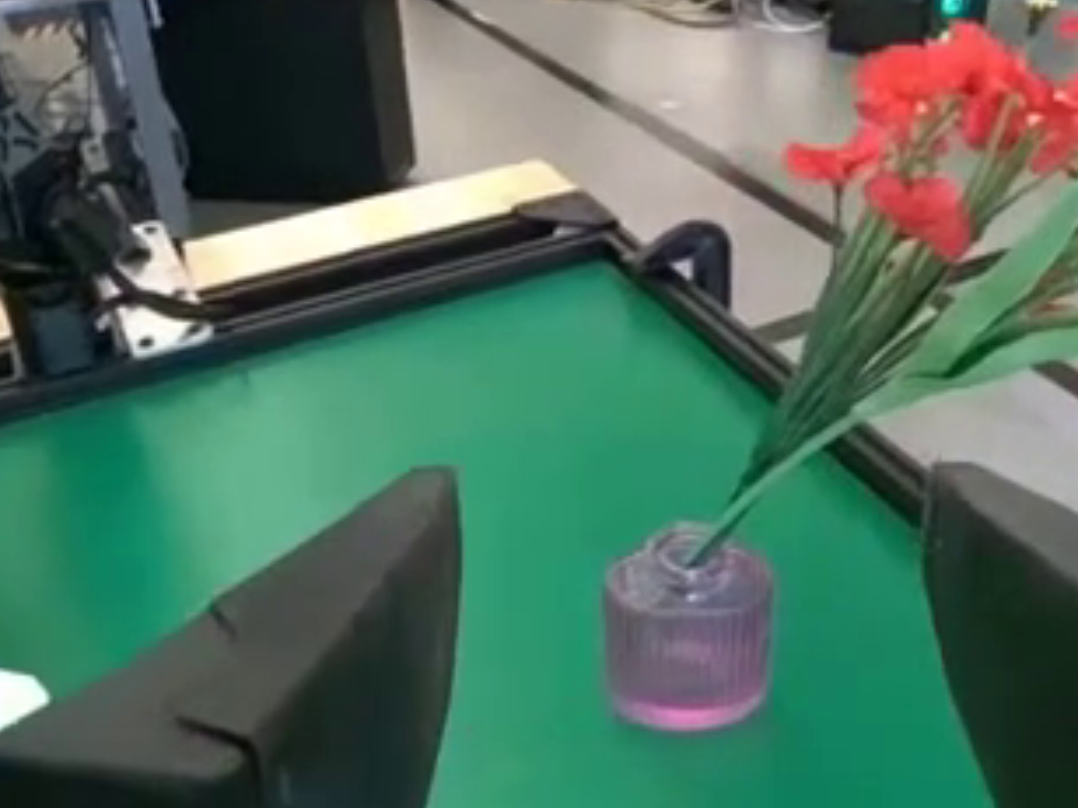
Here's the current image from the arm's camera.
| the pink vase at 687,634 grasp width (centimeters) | 6.8 |
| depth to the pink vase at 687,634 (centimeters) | 44.6 |
